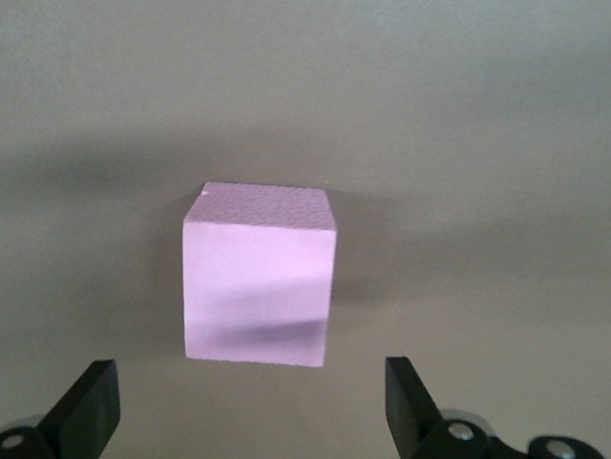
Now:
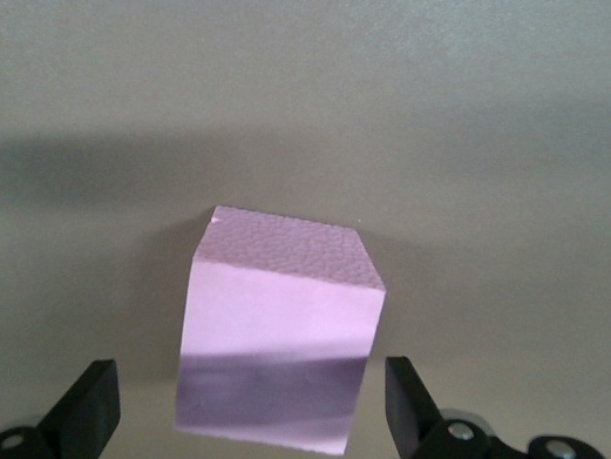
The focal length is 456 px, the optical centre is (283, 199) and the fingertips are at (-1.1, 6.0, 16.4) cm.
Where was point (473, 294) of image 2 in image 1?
[429, 234]
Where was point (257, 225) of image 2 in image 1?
[239, 194]
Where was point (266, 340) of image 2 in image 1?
[248, 279]
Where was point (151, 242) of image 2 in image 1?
[157, 218]
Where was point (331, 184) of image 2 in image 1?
[299, 154]
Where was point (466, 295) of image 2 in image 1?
[423, 235]
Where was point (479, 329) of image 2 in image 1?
[437, 264]
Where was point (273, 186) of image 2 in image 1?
[252, 161]
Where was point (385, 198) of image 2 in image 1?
[346, 161]
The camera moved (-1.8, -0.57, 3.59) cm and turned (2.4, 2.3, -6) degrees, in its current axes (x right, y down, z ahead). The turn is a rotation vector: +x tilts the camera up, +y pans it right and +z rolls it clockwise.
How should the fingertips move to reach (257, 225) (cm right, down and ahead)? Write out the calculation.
Same point in image 1: (239, 194)
Lens distortion: small
Corrected for the turn = (239, 194) rotated by (-2.4, -2.3, 6) degrees = (220, 208)
Parallax in x = 220 - 257 = -37 px
Pixels from centre = 220 - 283 = -63 px
Depth = (focal length · move right - pixels from centre · move ahead) / parallax = (456 · (-1.8) - (-63) · 3.59) / (-37) = (-820.8 - (-226.17)) / (-37) = -594.63 / (-37) = 16.1 cm
Right of the camera = (x - centre x) · depth / focal length = (257 - 283) · 16.1 / 456 = -0.9 cm
Down from the camera = (y - centre y) · depth / focal length = (225 - 199) · 16.1 / 456 = 0.9 cm
From the fingertips = (right, down, depth) - fingertips = (-0.9, 0.9, 16.1) - (-1.1, 6.0, 16.4) = (0.2, -5.1, -0.3) cm
Between the fingers? no
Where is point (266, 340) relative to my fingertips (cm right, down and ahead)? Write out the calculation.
Same point in image 1: (248, 279)
Lens distortion: small
Corrected for the turn = (248, 279) rotated by (-2.4, -2.3, 6) degrees = (220, 294)
Parallax in x = 220 - 266 = -46 px
Pixels from centre = 220 - 283 = -63 px
Depth = (focal length · move right - pixels from centre · move ahead) / parallax = (456 · (-1.8) - (-63) · 3.59) / (-46) = (-820.8 - (-226.17)) / (-46) = -594.63 / (-46) = 12.9 cm
Right of the camera = (x - centre x) · depth / focal length = (266 - 283) · 12.9 / 456 = -0.5 cm
Down from the camera = (y - centre y) · depth / focal length = (340 - 199) · 12.9 / 456 = 4.0 cm
From the fingertips = (right, down, depth) - fingertips = (-0.5, 4.0, 12.9) - (-1.1, 6.0, 16.4) = (0.6, -2.0, -3.5) cm
Between the fingers? no
